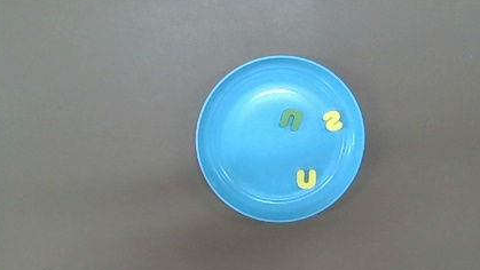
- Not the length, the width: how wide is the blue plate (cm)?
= 19.7
